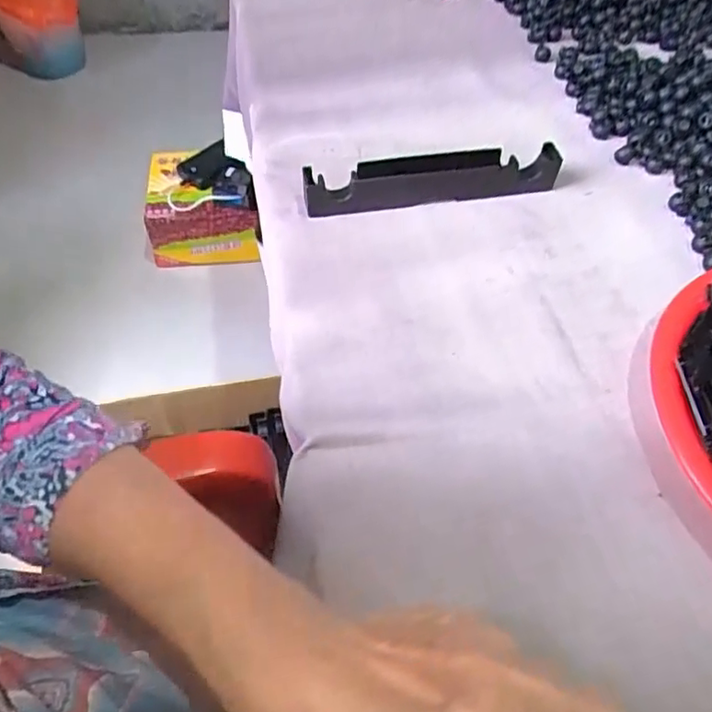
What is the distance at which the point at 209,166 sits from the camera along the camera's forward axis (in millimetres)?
1150

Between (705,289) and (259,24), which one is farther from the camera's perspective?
(259,24)

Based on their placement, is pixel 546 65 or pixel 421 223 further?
pixel 546 65

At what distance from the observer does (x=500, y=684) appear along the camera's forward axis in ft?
0.677

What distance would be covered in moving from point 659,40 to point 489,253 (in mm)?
391

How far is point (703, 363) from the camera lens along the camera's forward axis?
34.9cm

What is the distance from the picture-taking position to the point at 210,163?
115.3cm

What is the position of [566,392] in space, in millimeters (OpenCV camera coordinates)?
(127, 22, 364)

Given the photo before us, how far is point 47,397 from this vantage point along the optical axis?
289 millimetres

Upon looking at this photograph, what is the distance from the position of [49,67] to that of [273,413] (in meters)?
1.435

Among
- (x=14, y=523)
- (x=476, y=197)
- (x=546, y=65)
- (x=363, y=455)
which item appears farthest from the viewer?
(x=546, y=65)

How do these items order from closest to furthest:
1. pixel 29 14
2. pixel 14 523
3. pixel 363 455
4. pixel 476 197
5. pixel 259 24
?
1. pixel 14 523
2. pixel 363 455
3. pixel 476 197
4. pixel 259 24
5. pixel 29 14

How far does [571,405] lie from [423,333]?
0.328 feet

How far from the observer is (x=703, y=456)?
0.331 metres

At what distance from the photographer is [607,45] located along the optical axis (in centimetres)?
62.7

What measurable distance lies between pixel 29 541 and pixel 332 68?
0.529 m

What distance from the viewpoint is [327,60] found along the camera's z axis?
2.061 ft

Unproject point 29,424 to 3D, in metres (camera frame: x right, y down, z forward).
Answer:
(-0.147, 0.031, 0.273)

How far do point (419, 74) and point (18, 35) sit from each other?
4.778 feet

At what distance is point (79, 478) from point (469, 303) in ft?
0.857

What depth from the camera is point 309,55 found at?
63.7 centimetres

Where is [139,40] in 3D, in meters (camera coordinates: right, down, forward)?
(-0.661, -0.962, 1.846)

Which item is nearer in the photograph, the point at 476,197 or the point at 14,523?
the point at 14,523
